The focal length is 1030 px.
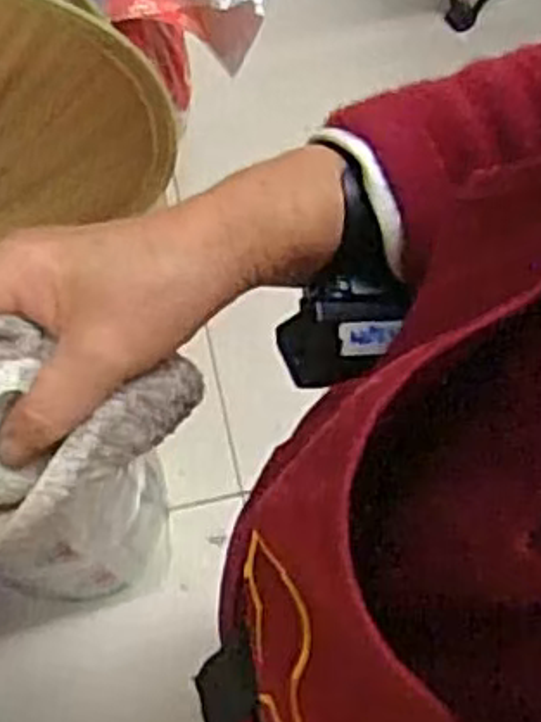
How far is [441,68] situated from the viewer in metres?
1.73

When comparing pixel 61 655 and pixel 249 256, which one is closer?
pixel 249 256

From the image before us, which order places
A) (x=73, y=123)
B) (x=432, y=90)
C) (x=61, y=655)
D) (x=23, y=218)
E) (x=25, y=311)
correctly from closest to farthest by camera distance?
(x=25, y=311) < (x=432, y=90) < (x=73, y=123) < (x=23, y=218) < (x=61, y=655)

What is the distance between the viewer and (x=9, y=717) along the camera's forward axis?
130.4 centimetres

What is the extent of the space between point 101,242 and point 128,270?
14mm

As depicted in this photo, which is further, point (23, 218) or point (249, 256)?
point (23, 218)

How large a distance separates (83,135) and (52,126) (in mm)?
23

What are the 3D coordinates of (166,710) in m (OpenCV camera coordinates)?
(-0.133, 0.440, 1.369)

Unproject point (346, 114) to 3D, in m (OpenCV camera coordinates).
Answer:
(0.031, -0.101, 0.415)

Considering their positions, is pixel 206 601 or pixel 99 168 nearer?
pixel 99 168

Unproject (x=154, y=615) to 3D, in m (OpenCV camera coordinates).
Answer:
(-0.150, 0.325, 1.377)

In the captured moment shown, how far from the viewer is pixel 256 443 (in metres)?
1.39

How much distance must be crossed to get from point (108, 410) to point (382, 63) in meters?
1.44

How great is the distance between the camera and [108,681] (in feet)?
4.43

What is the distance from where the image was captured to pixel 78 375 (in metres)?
0.37

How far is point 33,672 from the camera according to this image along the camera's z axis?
132.3cm

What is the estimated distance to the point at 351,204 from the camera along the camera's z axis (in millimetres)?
405

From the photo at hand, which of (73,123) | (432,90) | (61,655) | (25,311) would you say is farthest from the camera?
(61,655)

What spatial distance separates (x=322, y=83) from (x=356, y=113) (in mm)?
1336

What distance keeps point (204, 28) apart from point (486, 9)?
1.10 meters

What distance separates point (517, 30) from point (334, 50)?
14.41 inches

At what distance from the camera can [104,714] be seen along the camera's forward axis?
1.35 m

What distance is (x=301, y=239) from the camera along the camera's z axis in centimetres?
38.9
